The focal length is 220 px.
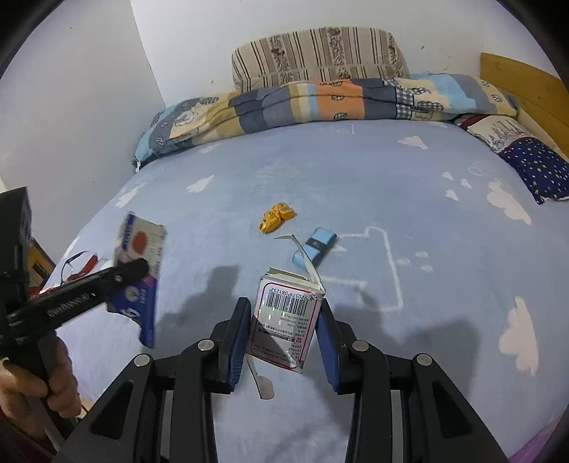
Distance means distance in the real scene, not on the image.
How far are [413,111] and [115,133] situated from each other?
127.4cm

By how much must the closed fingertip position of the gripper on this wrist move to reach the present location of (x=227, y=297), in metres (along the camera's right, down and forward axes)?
(-0.066, 0.028, 0.131)

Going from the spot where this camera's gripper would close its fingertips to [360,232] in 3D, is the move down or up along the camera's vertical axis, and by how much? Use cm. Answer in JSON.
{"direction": "up", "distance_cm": 5.5}

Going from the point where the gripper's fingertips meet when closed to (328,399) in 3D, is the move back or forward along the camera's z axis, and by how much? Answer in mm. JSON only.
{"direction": "forward", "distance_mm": 28}

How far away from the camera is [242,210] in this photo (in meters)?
0.382

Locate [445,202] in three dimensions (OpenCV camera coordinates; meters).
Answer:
(0.279, -0.072, 0.286)

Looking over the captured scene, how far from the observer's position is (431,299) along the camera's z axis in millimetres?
192

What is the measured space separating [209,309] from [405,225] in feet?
0.942

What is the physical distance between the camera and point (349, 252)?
26.6cm

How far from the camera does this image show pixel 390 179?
0.357m

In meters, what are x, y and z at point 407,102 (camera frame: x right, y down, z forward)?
(0.439, -0.493, 0.536)

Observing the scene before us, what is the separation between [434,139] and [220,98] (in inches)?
38.58

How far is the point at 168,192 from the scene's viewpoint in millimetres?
546

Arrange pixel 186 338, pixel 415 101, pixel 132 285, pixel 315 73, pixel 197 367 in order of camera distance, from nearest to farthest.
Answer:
pixel 197 367
pixel 132 285
pixel 186 338
pixel 415 101
pixel 315 73

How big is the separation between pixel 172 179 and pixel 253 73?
1.974ft

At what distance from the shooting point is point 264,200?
389 millimetres

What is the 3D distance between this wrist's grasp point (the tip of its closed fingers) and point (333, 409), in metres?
0.119

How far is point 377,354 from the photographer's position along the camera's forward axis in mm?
68

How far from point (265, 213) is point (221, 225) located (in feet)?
0.298

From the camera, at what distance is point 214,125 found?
0.751 m

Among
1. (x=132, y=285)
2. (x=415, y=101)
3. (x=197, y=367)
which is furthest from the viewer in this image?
(x=415, y=101)

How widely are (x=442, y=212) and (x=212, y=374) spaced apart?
36.4cm

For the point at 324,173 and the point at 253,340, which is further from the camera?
the point at 324,173

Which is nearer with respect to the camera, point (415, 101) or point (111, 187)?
point (415, 101)

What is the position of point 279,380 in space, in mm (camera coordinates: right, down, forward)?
(0, 128, 179)

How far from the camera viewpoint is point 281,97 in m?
0.658

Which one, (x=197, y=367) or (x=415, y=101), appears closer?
(x=197, y=367)
